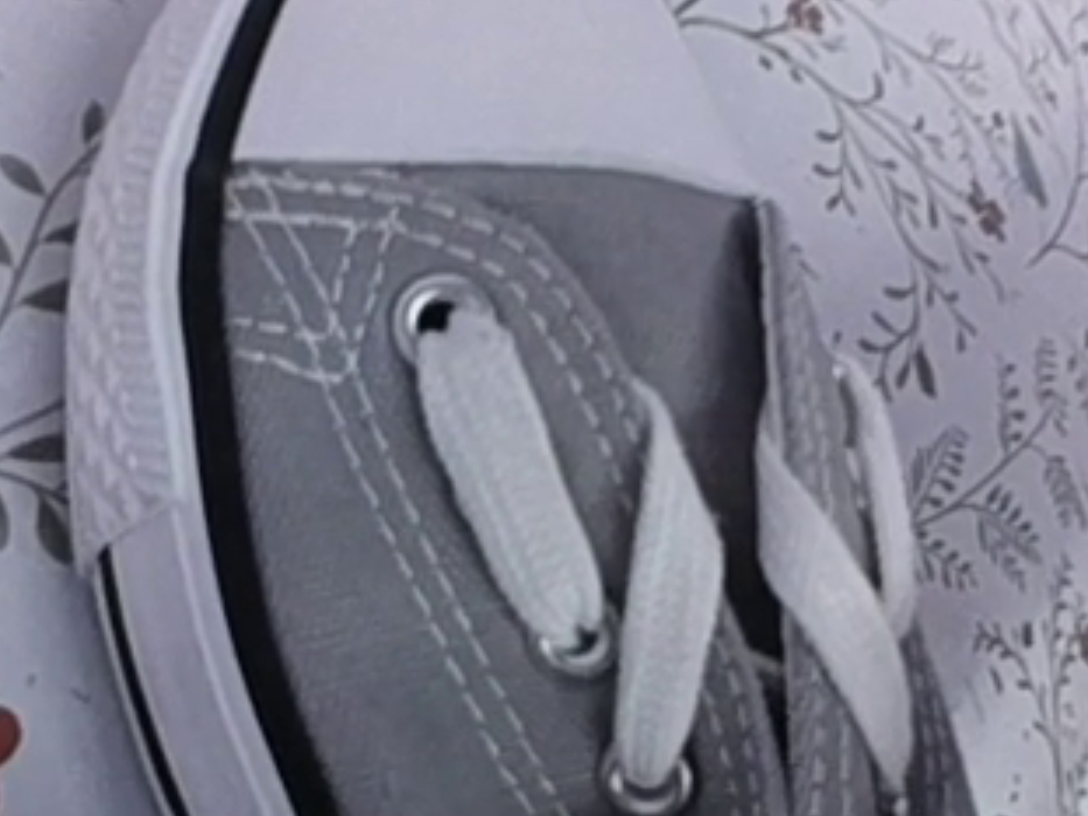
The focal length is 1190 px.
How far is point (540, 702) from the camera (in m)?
0.11
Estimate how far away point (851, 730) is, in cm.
11.1
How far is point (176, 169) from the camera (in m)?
0.10
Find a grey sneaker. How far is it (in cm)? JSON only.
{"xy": [488, 488], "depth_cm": 10.8}
